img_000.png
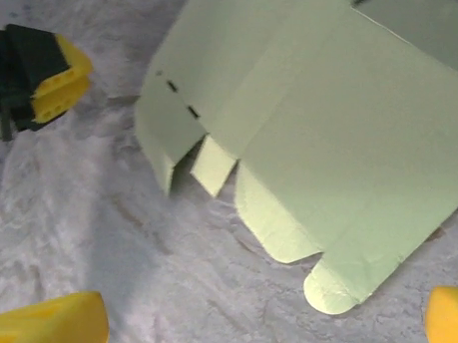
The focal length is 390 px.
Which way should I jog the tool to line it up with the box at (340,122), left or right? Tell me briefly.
right

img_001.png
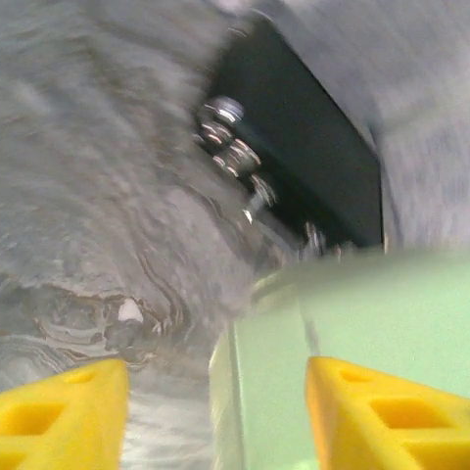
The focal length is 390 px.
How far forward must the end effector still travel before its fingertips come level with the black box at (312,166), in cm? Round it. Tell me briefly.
Something like 35 cm.

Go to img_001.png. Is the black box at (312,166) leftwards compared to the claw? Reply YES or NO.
NO

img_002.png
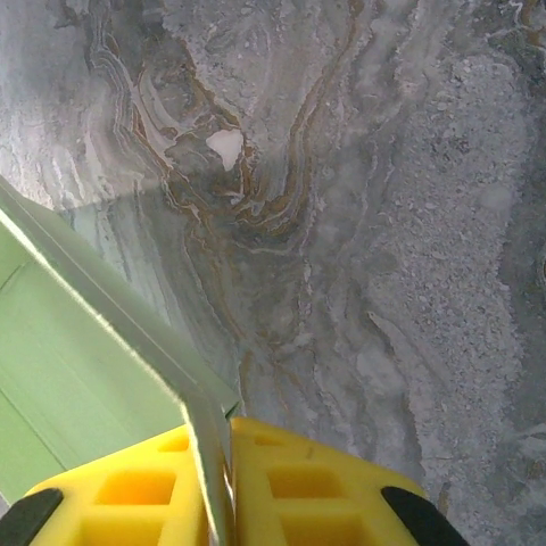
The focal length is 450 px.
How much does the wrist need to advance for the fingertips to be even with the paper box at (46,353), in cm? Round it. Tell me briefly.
That'd be 13 cm.

